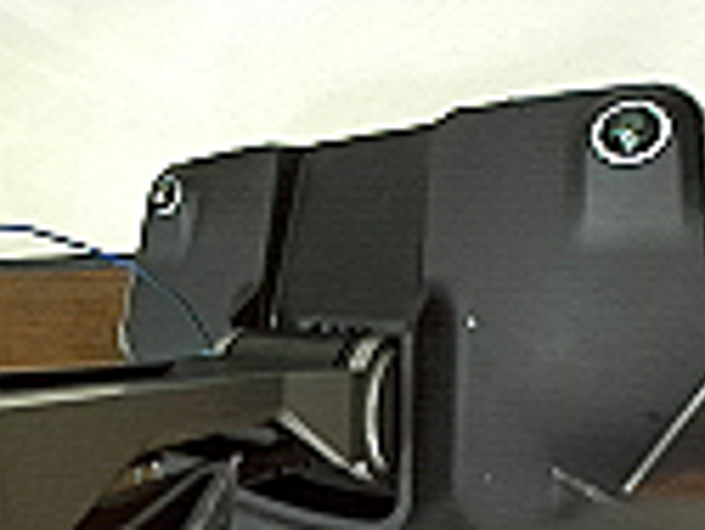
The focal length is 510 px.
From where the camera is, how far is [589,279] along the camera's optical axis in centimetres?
44.0

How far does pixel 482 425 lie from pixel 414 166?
28.4 cm

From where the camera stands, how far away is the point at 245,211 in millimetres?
624

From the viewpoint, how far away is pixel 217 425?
0.290 meters

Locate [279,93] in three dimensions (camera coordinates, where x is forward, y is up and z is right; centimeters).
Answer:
(95.4, 32.6, -13.9)

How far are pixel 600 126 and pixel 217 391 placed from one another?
38.1cm

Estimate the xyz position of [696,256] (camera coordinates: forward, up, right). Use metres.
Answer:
(0.412, 0.007, 0.264)

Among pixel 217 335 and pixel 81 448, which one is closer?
pixel 81 448

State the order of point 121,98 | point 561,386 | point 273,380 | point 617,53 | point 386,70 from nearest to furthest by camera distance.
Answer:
point 273,380
point 561,386
point 617,53
point 386,70
point 121,98

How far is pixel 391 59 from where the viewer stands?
0.864 metres

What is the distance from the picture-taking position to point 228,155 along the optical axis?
66.1 cm

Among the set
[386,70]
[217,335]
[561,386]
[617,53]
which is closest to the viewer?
[561,386]

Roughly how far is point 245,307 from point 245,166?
18.6cm

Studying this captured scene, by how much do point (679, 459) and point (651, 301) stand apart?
11.9 cm

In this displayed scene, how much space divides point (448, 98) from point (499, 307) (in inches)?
18.29

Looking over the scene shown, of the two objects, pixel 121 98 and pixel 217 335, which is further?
pixel 121 98

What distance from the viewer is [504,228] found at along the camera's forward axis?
1.551 feet

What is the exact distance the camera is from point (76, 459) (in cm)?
18.9

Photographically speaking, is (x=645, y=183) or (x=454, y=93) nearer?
(x=645, y=183)

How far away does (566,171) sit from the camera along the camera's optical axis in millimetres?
462

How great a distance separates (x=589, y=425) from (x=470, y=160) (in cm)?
25.3

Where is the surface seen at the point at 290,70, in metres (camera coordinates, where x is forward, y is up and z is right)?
(0.948, 0.366, -0.117)

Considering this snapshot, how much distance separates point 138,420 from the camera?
0.233m
